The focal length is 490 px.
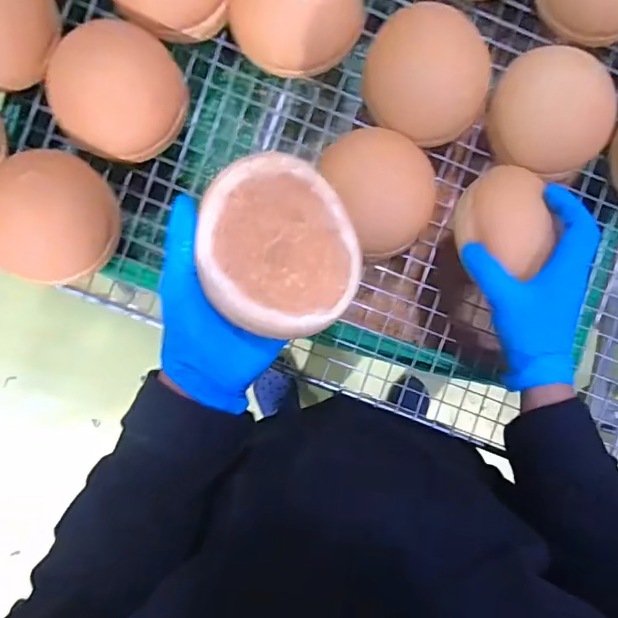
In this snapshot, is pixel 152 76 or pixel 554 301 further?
pixel 152 76

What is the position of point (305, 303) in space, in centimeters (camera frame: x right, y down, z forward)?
(0.1, 0.0, 34.6)

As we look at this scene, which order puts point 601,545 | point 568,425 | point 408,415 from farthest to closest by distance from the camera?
point 408,415, point 568,425, point 601,545

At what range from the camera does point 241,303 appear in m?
0.342

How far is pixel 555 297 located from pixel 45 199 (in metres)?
0.446

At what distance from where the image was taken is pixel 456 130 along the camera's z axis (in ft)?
1.602

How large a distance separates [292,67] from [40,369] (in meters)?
1.317

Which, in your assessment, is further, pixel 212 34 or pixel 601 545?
pixel 212 34

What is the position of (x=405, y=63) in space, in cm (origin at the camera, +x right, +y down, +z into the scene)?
(9.4, -21.7, 48.6)

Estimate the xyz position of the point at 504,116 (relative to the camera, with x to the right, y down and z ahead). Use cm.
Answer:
(18.7, -17.3, 47.8)

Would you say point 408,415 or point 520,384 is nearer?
point 520,384

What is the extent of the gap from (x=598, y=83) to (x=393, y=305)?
27.6 cm

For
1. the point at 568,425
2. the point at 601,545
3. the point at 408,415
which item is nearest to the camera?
the point at 601,545

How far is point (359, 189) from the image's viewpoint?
1.487 feet

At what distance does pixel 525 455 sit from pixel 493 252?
0.588 ft

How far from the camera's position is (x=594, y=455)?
377 millimetres

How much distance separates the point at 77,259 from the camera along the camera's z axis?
0.491 meters

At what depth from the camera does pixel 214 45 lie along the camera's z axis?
0.532 metres

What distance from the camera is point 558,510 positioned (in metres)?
0.371

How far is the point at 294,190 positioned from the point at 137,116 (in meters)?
0.223

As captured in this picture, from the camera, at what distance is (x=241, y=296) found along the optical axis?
340mm

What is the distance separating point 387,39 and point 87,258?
1.110 ft

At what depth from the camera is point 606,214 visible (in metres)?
0.493
